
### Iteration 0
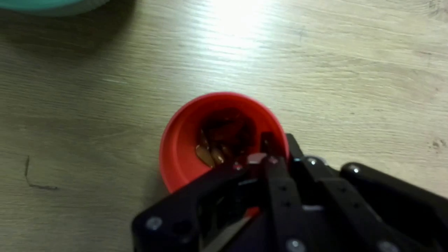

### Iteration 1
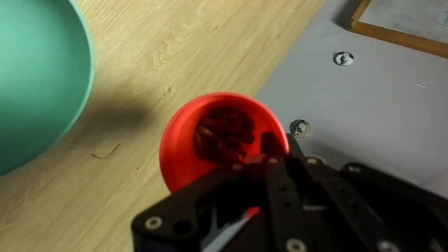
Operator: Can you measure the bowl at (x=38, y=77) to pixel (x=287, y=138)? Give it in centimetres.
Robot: 20.1 cm.
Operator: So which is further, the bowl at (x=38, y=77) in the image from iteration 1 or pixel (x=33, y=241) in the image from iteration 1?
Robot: Pixel (x=33, y=241) in the image from iteration 1.
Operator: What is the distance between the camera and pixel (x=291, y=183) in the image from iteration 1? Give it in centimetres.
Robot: 10.1 cm.
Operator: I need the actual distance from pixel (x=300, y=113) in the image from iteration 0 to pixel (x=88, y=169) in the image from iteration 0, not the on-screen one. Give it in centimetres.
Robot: 21.5 cm.
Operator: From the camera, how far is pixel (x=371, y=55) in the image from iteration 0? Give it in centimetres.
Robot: 27.9 cm.
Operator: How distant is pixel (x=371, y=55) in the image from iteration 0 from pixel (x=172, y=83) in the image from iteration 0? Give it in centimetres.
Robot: 21.4 cm.
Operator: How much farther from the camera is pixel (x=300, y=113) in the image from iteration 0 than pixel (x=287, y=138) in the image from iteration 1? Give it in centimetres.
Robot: 11.4 cm.
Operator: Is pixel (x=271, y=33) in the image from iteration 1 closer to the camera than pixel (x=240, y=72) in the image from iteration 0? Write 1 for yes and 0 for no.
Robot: 0
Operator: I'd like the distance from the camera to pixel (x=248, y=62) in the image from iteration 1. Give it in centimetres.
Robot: 54.8 cm.
